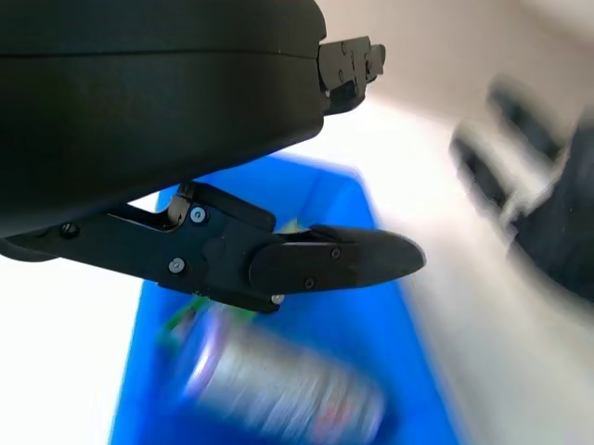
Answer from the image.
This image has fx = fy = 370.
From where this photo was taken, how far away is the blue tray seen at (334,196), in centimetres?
32.9 centimetres
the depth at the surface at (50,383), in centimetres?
19.9 centimetres
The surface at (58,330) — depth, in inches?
8.6 inches
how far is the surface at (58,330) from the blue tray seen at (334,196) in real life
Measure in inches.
9.0 inches
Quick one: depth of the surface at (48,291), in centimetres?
23.4 centimetres
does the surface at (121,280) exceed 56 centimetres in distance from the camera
no
